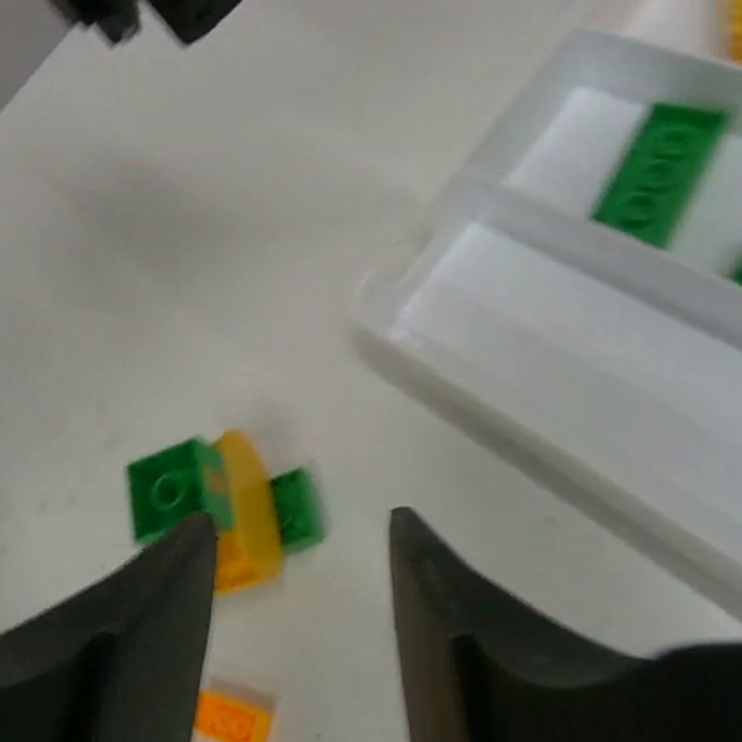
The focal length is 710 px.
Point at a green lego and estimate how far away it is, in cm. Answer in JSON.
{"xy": [664, 165], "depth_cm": 27.5}
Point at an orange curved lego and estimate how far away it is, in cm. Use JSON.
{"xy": [235, 723], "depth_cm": 27.7}
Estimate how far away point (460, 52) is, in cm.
35.5
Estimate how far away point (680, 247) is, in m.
0.276
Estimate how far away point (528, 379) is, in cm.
28.3
